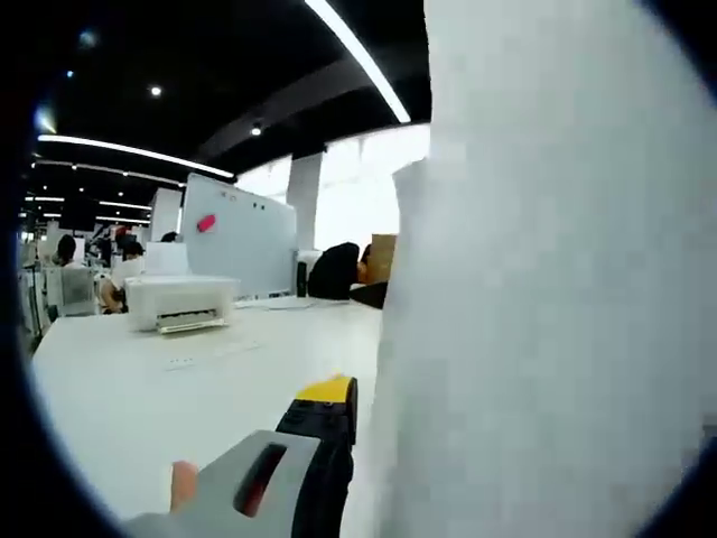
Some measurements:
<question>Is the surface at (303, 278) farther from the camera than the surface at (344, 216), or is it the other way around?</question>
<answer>the surface at (344, 216)</answer>
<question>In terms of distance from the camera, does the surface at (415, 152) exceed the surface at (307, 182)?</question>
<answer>nope</answer>
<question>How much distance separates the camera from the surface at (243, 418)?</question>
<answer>about 0.8 feet</answer>
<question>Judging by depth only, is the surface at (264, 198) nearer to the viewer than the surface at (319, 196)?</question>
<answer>yep</answer>
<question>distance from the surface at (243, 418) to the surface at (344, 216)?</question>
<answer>about 9.2 feet</answer>
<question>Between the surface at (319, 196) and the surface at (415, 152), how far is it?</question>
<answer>about 4.6 feet</answer>
